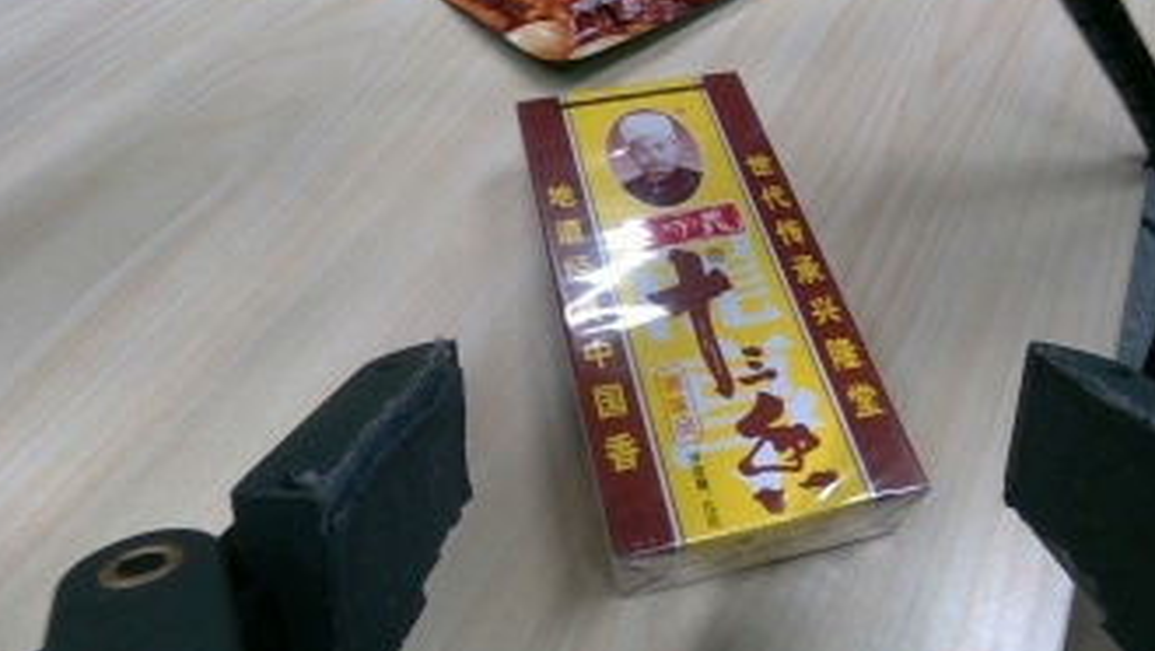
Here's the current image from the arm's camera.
**Question:** i wonder if the seasoning box near (719, 323) is wider than 10 cm
A) No
B) Yes
**Answer:** A

